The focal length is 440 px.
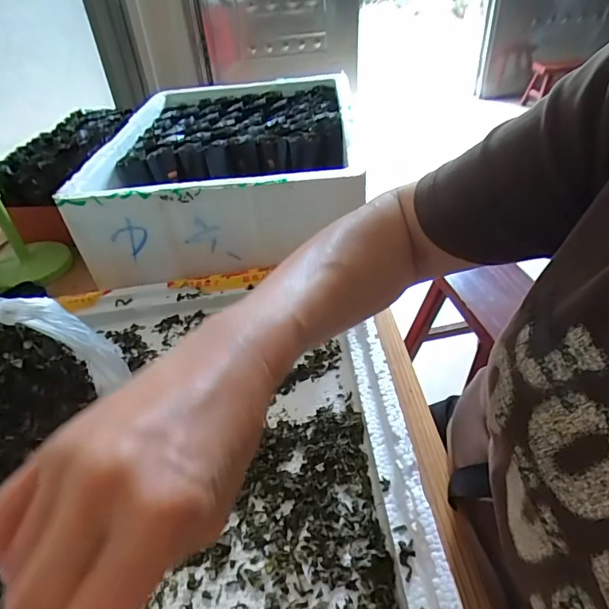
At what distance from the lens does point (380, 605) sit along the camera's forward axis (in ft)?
0.951

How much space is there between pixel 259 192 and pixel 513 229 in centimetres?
29.3

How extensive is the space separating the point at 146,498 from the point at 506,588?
0.837 feet

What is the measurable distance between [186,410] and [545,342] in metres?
0.182

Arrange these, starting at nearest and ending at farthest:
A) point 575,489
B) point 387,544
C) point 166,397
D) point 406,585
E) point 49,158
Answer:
1. point 166,397
2. point 575,489
3. point 406,585
4. point 387,544
5. point 49,158

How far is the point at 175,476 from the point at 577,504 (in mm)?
190

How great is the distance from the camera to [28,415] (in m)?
0.387

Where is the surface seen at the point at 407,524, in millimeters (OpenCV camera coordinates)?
(72, 154, 311)

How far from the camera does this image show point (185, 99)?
2.666 ft

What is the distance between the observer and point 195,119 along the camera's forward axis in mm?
737

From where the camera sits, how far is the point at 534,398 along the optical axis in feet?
0.762

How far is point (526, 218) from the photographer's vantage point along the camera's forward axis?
10.48 inches

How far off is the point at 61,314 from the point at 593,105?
38.2 cm

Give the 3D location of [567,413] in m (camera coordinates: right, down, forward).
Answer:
(0.130, 0.054, 0.219)

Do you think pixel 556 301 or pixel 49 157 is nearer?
pixel 556 301

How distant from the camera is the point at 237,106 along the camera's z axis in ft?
2.586

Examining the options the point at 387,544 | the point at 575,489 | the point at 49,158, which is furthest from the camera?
the point at 49,158

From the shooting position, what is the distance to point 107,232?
1.730ft

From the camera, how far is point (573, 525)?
0.691 ft

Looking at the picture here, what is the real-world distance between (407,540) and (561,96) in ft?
0.956

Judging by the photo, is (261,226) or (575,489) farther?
(261,226)

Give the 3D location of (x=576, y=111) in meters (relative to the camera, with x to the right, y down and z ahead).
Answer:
(0.142, -0.101, 0.230)

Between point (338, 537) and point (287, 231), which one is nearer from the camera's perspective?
point (338, 537)
